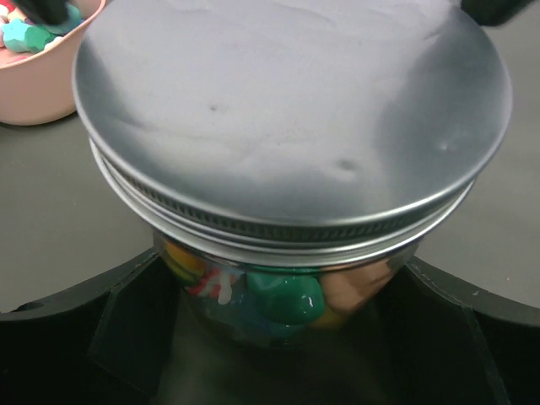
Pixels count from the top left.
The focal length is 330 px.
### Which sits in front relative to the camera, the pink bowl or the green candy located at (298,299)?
the green candy

